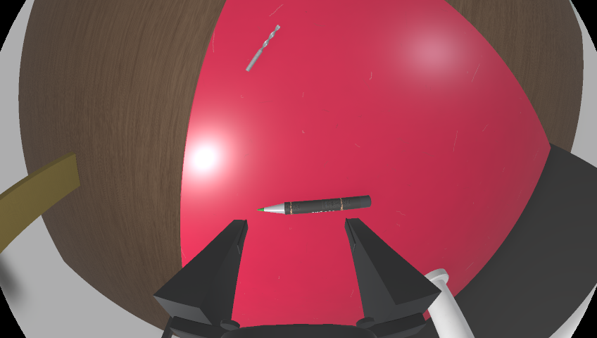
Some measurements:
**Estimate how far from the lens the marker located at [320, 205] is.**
Around 227 mm.

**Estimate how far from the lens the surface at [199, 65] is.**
Around 847 mm.

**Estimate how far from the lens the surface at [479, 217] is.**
Around 267 mm.

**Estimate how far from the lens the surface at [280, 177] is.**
Around 228 mm.

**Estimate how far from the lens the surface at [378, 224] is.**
Around 258 mm.

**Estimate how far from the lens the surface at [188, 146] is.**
Around 212 mm.

